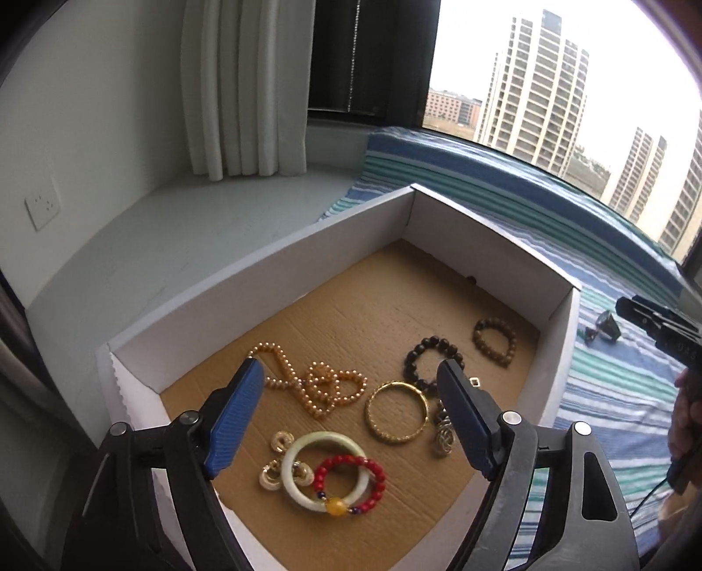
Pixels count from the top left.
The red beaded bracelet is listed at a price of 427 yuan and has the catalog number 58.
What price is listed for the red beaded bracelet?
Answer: 427 yuan
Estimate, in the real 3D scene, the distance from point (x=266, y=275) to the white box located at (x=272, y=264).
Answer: 14 millimetres
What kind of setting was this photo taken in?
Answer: Indoors, beside a window with high-rise buildings outside.
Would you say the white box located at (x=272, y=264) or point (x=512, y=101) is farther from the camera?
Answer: point (x=512, y=101)
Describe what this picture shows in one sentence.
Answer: A two-fingered gripper is held over an open white-sided box containing beaded bracelets, bangles and other jewelry, beside a window overlooking tall buildings.
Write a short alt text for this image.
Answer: Gripper above an open box of assorted jewelry near a window.
